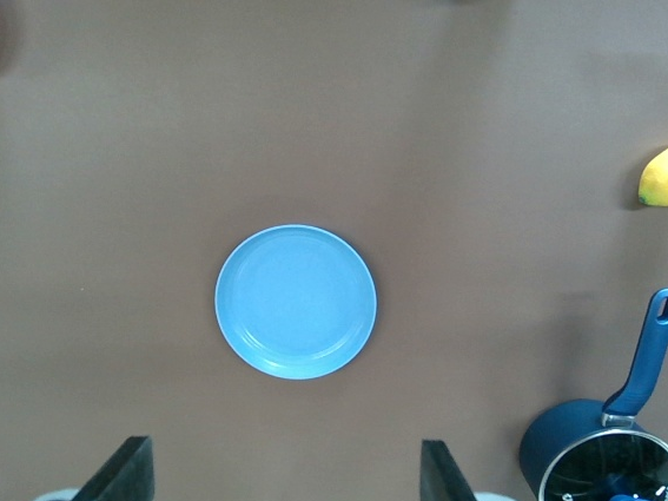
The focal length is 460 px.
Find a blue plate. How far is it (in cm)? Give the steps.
Pixel: (296, 291)
Edge pixels: (239, 245), (352, 358)
Apparent size = √((352 - 239)² + (358 - 245)²) = 160 px
True size ≈ 19.9 cm
Distance = focal length · true size / apparent size = 460 · 19.9 / 160 = 57.2 cm
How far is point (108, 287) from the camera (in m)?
0.589
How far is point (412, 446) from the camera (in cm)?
63.0
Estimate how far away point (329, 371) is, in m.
0.586
